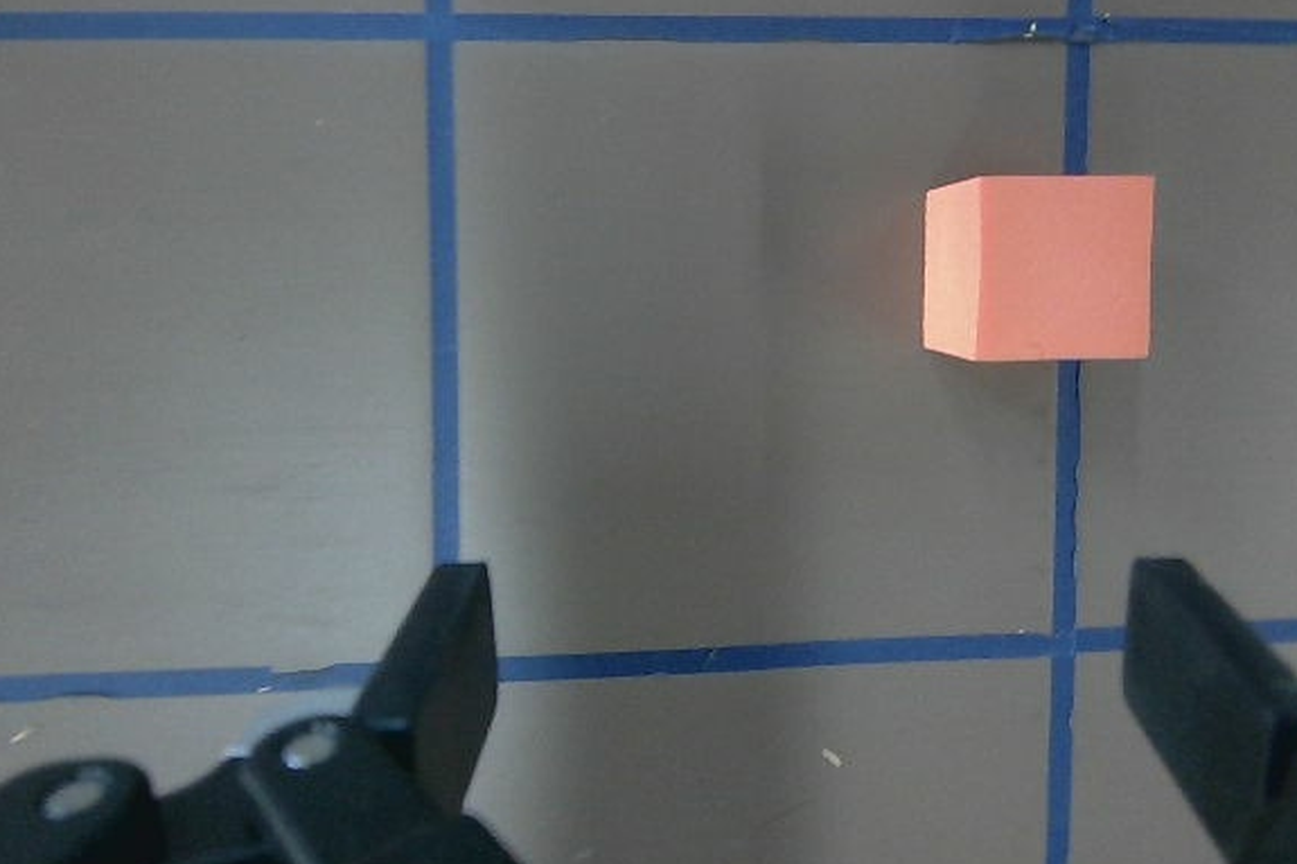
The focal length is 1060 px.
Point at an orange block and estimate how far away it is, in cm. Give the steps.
Pixel: (1036, 260)
Edges: (925, 268), (1149, 268)
Apparent span = 1149 − 925 = 224 px
Actual span ≈ 7.9 cm
Depth = focal length × actual span / apparent span = 1060 × 7.9 / 224 = 37.4 cm
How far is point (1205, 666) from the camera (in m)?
0.12
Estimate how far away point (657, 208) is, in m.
0.40
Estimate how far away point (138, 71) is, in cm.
37.9
